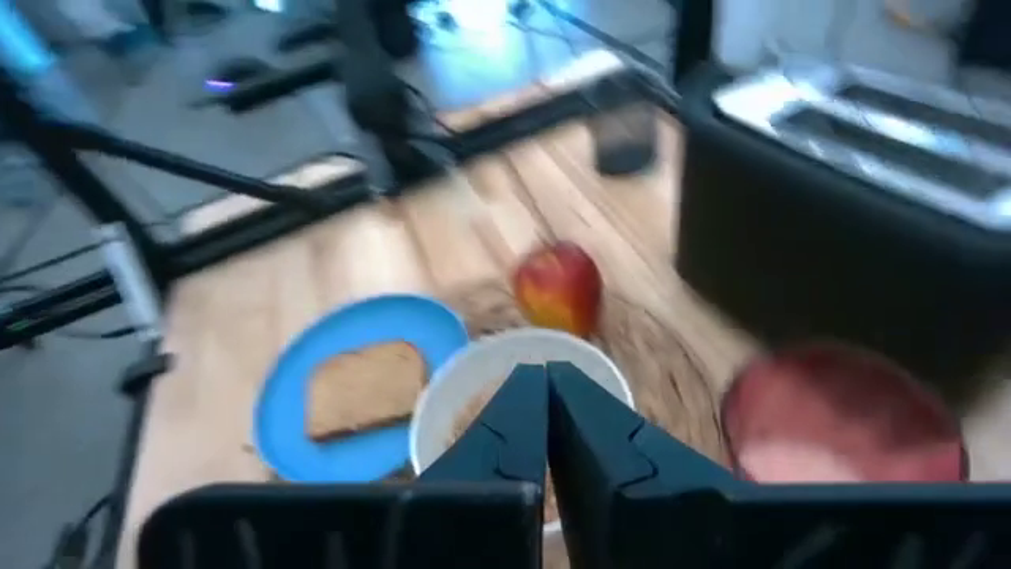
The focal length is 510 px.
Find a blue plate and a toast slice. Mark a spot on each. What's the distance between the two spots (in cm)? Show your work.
Blue plate: pixel (395, 316), depth ≈ 50.7 cm
Toast slice: pixel (367, 384), depth ≈ 45.5 cm
Offset in the image plane ≈ 5.9 cm
Depth offset = 50.7 − 45.5 = 5.2 cm
Total distance = √(offset in the image plane² + depth offset²) = √(5.9² + 5.2²) = 7.9 cm
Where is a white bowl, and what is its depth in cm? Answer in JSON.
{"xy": [482, 364], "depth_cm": 38.8}
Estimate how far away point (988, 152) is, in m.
0.294
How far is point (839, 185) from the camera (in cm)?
30.4
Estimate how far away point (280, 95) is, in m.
1.068
